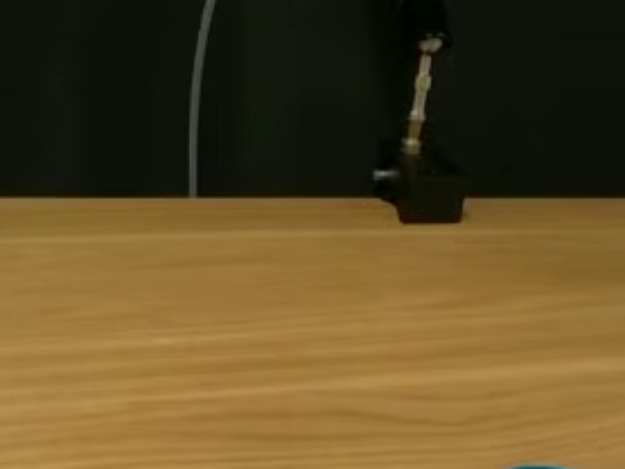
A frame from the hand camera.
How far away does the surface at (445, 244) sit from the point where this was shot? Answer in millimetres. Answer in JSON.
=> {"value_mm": 593}
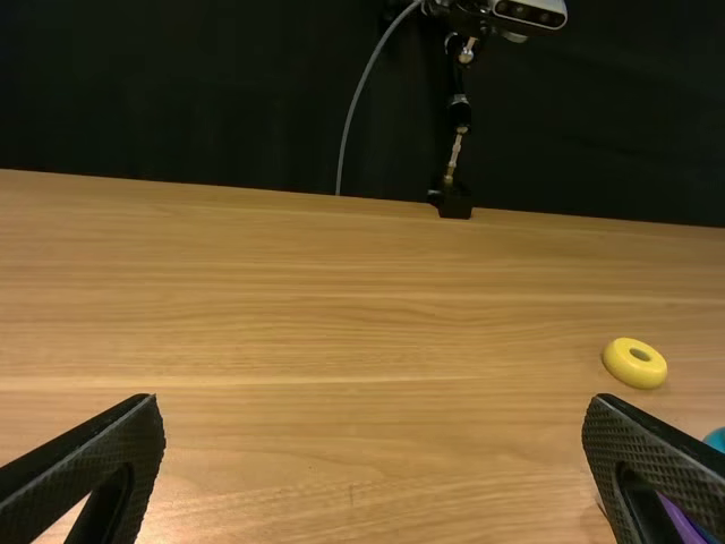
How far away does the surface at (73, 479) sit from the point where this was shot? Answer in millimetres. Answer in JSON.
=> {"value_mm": 60}
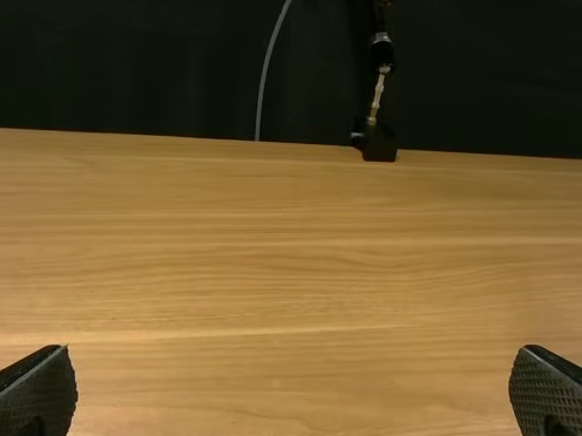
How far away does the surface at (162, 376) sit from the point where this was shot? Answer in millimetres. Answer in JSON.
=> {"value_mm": 276}
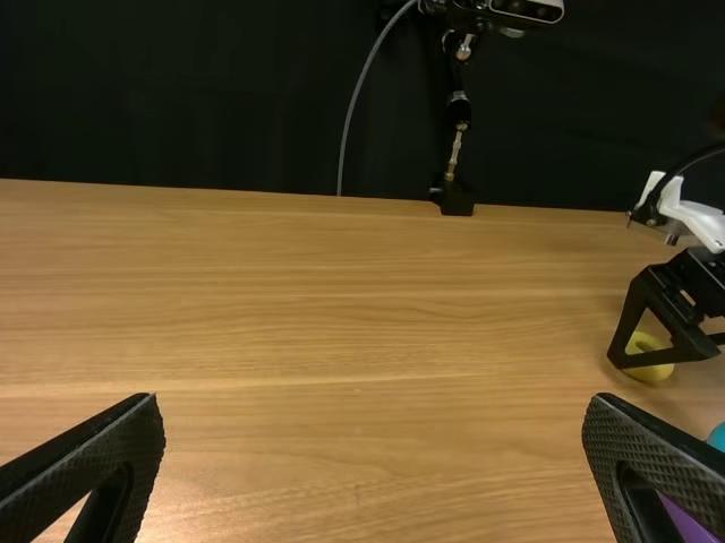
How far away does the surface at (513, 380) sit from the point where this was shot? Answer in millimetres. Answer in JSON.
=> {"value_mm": 343}
